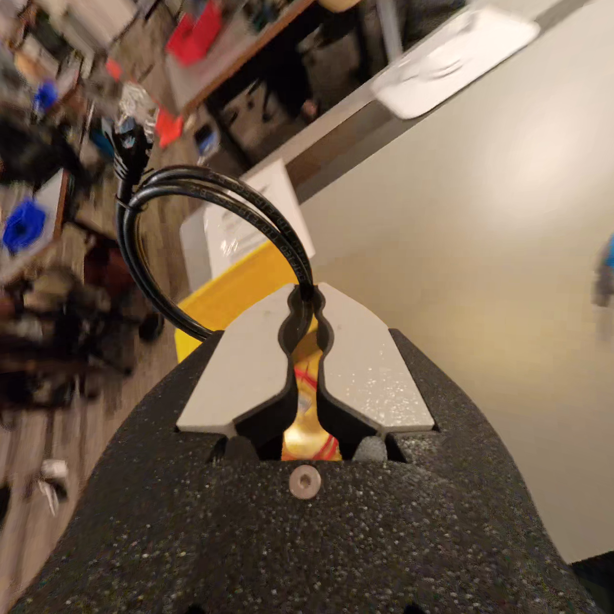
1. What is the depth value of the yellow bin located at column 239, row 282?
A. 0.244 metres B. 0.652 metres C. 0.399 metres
C.
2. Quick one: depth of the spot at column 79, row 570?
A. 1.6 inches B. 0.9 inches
A.
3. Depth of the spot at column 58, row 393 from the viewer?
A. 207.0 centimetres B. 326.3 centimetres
A.
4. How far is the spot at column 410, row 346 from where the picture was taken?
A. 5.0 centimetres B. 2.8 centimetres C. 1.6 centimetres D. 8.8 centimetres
D.
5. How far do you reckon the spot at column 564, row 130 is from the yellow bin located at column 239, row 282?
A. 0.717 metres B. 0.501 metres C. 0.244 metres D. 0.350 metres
B.
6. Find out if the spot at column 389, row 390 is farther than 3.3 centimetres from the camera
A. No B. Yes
B.
